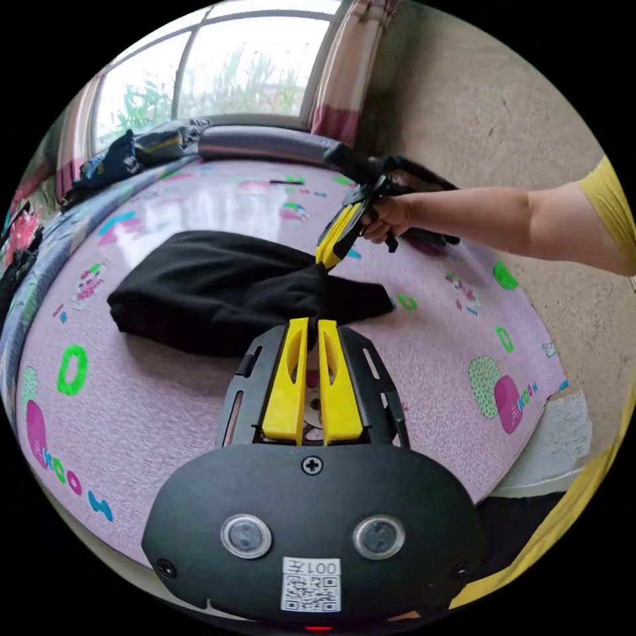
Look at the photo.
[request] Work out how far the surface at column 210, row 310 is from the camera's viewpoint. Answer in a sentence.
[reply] From the lens, the surface at column 210, row 310 is about 18.2 cm away.
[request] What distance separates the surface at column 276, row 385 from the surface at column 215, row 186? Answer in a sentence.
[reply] The surface at column 276, row 385 and the surface at column 215, row 186 sit about 81.4 cm from each other.
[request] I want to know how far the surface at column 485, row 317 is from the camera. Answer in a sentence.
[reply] The surface at column 485, row 317 appears at a camera distance of 42.3 cm.
